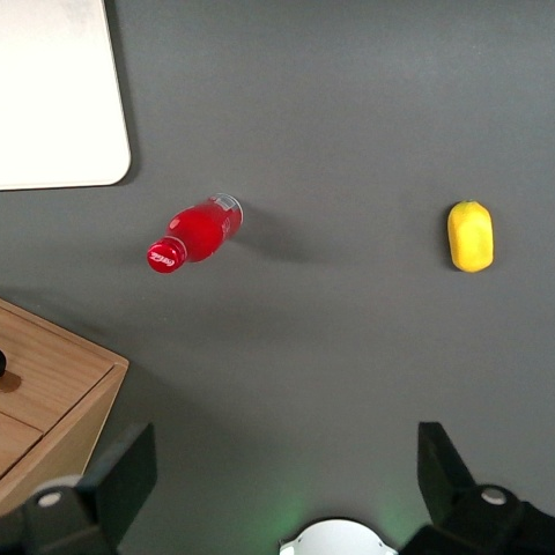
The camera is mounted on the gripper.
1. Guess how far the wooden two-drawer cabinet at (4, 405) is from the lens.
45.6 centimeters
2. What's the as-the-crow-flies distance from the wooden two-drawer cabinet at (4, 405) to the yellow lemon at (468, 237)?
51.9 centimeters
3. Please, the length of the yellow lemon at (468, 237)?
7.8 centimeters
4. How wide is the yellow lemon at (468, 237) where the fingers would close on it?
4.7 centimeters
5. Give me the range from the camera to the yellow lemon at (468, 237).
48.0 centimeters
